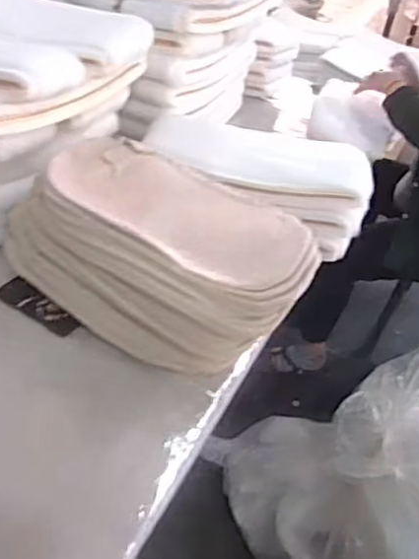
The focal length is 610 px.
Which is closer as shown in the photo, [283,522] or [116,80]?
[116,80]

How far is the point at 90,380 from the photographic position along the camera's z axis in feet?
3.27

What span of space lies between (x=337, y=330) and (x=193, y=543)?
87.3 cm

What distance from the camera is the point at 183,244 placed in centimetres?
99.2

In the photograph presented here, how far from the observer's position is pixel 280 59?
6.295 feet

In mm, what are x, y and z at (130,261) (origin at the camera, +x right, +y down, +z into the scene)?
(-124, -29, 944)

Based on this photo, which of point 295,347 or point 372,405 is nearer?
point 372,405

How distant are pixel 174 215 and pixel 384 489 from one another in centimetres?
64.8

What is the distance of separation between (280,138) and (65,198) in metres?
0.62

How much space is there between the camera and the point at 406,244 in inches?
75.52

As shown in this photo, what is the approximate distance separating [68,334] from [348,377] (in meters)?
1.38

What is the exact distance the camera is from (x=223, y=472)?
1616mm

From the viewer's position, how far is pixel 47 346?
3.381 ft

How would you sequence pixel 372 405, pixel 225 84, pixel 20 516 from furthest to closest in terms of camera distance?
pixel 225 84 → pixel 372 405 → pixel 20 516

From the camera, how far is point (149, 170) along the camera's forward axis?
1.14 meters

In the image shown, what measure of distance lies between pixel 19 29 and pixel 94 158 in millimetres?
384

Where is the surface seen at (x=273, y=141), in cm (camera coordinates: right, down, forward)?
(14.3, -31.8, 140.8)

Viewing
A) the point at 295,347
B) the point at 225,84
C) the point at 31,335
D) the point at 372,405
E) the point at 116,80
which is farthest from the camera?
the point at 295,347

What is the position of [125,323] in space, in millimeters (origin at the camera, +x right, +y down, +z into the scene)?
(-140, 71, 1007)

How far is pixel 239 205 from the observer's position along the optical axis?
1.11 m

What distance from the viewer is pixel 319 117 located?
1.81m

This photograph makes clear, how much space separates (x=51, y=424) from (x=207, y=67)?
37.22 inches

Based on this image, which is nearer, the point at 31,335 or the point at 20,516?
the point at 20,516
